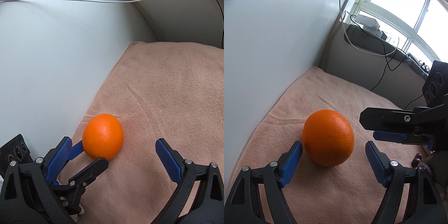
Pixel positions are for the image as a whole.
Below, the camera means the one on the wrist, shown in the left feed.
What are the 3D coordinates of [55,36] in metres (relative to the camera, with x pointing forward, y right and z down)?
(0.143, -0.109, -0.143)

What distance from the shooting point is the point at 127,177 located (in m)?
0.14

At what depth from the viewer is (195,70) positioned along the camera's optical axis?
120 mm

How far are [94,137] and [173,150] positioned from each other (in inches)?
3.90

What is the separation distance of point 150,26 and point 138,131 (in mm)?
373

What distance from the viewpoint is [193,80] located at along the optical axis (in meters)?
0.12

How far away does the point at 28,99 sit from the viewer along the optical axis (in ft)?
0.51

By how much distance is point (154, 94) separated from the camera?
0.16 meters

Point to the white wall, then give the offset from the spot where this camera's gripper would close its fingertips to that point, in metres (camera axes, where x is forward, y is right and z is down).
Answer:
(34, 69), offset (0.014, -0.144, -0.110)

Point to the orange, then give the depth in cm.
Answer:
(103, 141), 13.7 cm

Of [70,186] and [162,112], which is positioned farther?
[162,112]

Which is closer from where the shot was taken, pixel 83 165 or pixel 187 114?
pixel 187 114

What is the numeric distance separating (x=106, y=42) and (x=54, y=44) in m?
0.12

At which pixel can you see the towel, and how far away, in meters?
(181, 94), 0.129 meters

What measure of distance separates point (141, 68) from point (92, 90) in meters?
0.12

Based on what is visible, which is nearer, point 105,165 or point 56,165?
point 56,165

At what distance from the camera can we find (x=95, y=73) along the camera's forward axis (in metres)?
0.23

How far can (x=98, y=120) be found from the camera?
15.1 cm

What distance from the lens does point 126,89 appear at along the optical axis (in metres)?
0.20

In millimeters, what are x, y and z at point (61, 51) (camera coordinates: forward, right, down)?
(164, -99, -116)
